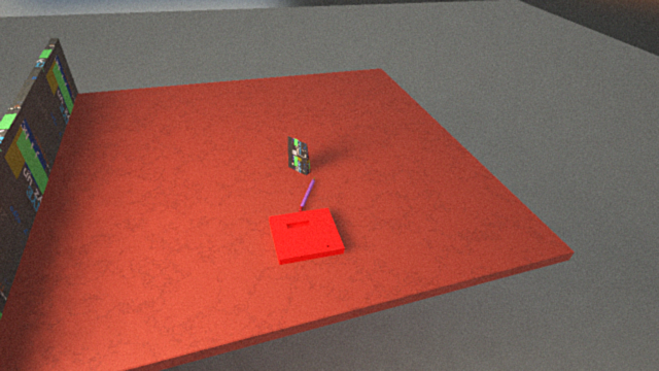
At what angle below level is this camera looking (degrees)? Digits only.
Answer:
39
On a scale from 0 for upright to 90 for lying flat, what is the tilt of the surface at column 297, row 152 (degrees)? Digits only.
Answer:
0
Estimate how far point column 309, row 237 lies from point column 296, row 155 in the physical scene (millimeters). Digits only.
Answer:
255
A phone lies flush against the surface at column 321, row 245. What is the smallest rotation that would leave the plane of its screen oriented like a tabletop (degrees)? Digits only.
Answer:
1
